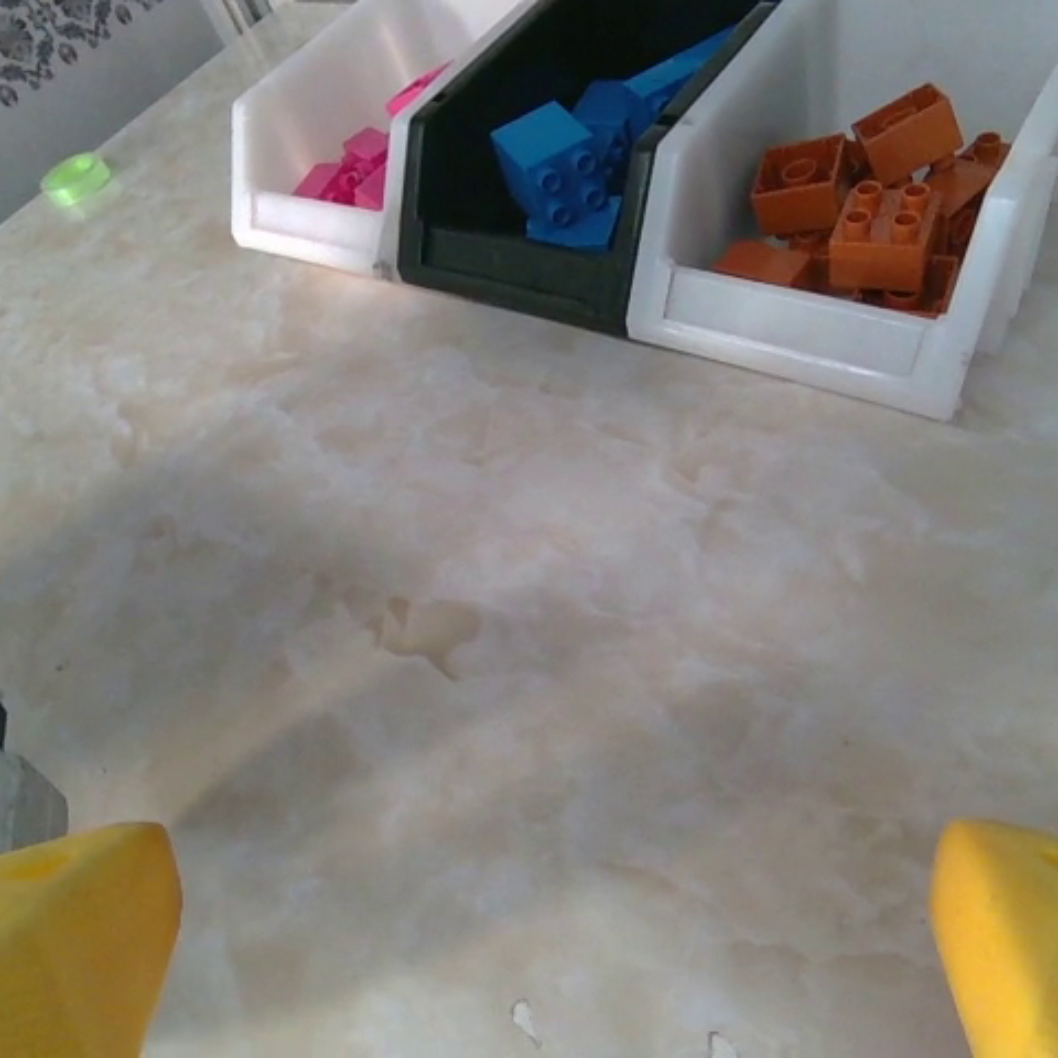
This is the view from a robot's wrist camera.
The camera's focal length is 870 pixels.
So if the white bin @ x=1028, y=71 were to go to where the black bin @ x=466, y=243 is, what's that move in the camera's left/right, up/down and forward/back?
Left: 222 millimeters, down: 58 millimeters, forward: 31 millimeters.
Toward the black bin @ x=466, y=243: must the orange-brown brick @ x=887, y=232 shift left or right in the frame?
Left.
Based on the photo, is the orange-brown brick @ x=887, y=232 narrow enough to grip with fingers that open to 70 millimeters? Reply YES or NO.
YES.
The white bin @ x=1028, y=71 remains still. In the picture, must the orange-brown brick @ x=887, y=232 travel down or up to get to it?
Up.
